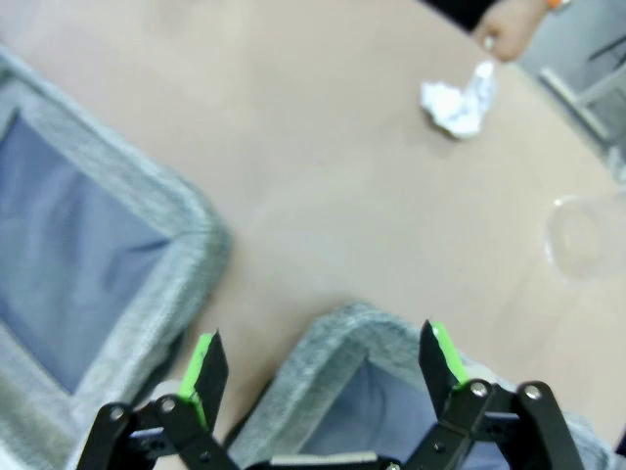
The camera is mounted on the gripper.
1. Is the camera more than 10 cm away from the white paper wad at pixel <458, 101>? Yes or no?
Yes.
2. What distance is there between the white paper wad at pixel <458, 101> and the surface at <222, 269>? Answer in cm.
About 22.5 cm.
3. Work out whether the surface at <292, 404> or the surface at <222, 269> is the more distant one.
The surface at <222, 269>.
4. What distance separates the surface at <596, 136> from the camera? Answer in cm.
About 127.4 cm.
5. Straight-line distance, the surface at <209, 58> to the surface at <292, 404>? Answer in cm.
About 26.5 cm.
